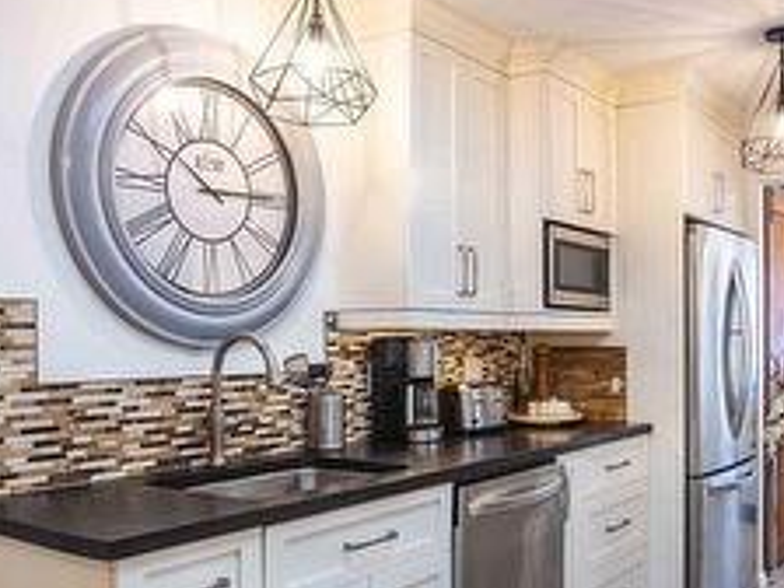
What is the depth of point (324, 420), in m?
2.615
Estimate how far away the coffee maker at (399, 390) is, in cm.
295.1
